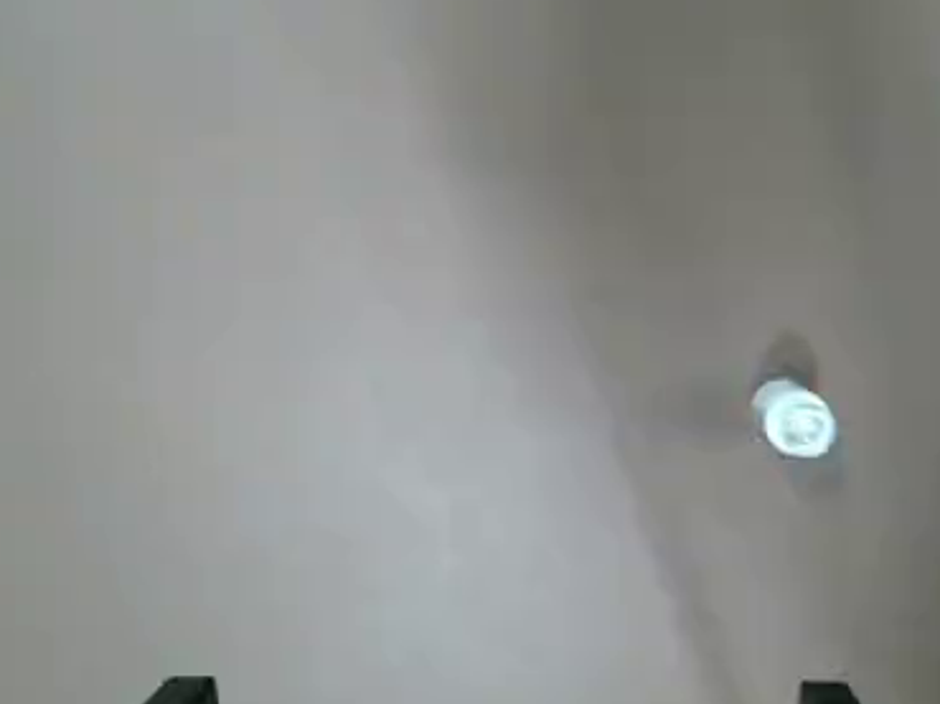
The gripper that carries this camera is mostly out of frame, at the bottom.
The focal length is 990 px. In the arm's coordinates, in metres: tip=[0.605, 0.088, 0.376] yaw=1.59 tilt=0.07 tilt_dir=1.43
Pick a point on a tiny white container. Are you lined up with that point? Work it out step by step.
Tiny white container: pixel (796, 423)
Spot straight below the gripper: (517, 372)
Offset right in the image ≈ 0.139 m
Offset up in the image ≈ -0.021 m
Image right, in the arm's axes = (cos(yaw), sin(yaw)) = (cos(1.59), sin(1.59)) = (-0.019, 1.000)
Image up, in the arm's axes = (-sin(yaw), cos(yaw)) = (-1.000, -0.019)
Move = offset right · image right + offset up · image up = 0.139 · (-0.019, 1.000) + (-0.021) · (-1.000, -0.019) = (0.018, 0.139) m
New position = tip + move = (0.605, 0.088) + (0.018, 0.139) = (0.623, 0.227) m
Length of the move = √(0.018² + 0.139²) = 0.140 m
Lined up (within 0.02 m)? 0.140 ≥ 0.02, so no
